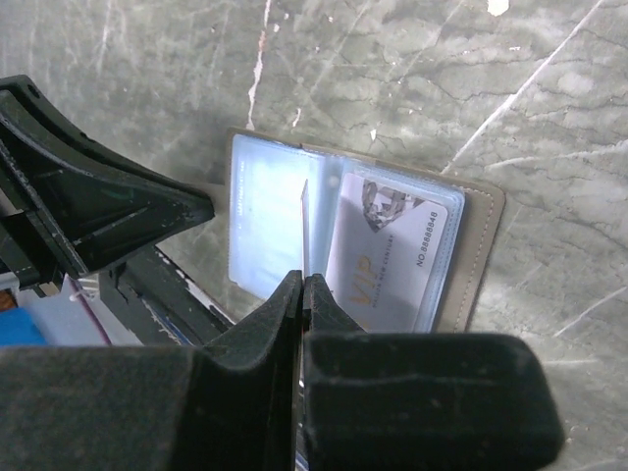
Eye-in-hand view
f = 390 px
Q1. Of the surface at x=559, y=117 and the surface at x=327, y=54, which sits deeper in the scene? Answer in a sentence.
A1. The surface at x=327, y=54 is deeper.

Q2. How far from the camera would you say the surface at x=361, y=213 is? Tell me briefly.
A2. About 18.1 cm from the camera.

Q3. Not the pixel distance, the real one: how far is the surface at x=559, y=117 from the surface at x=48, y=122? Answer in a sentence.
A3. They're about 23.6 cm apart.

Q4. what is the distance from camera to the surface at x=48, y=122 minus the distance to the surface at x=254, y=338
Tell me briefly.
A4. About 11.5 cm further away.

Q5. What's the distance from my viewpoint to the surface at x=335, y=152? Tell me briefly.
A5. Depth: 19.6 cm.

